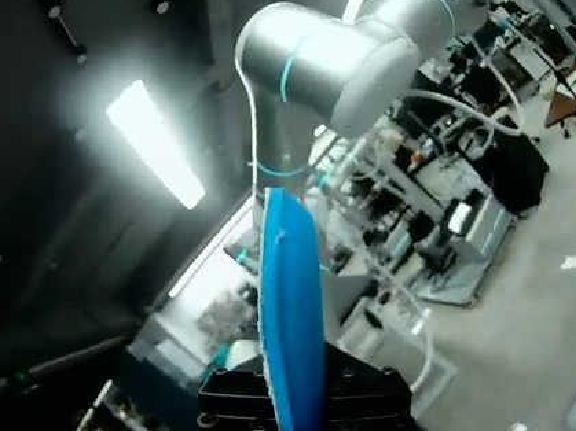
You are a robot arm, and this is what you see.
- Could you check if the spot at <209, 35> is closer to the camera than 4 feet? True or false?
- False.
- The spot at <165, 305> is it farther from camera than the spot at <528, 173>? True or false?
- True.
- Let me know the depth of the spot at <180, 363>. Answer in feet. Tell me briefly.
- Close to 6.0 feet.
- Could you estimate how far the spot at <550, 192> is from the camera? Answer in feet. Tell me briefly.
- About 4.4 feet.
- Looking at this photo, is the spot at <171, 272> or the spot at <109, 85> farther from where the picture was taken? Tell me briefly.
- The spot at <171, 272>, I'd say.
